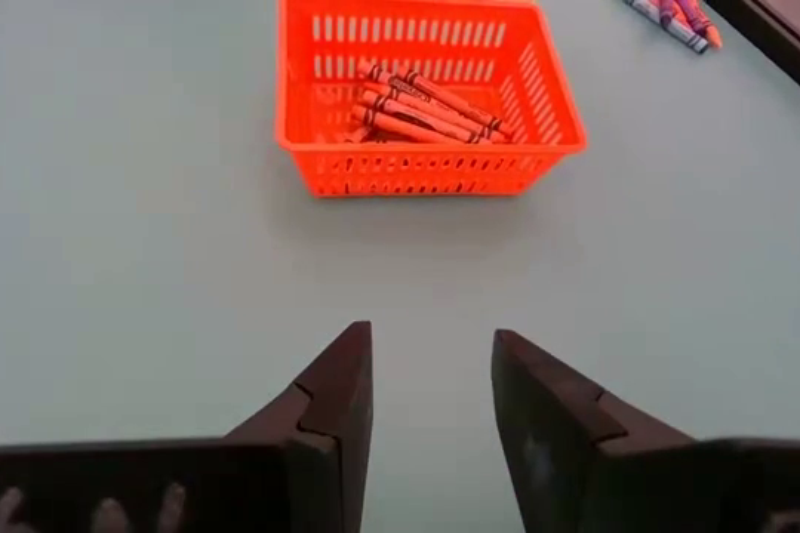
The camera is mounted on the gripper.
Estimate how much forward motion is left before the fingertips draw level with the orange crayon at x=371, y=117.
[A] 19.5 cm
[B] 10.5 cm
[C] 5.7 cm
[A] 19.5 cm
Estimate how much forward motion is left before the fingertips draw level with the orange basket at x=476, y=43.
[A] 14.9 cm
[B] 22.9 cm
[B] 22.9 cm
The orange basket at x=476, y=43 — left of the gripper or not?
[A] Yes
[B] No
[B] No
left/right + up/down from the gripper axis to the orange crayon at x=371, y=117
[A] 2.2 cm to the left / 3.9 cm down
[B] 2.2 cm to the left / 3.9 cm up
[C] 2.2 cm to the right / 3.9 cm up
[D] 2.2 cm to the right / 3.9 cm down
[B] 2.2 cm to the left / 3.9 cm up
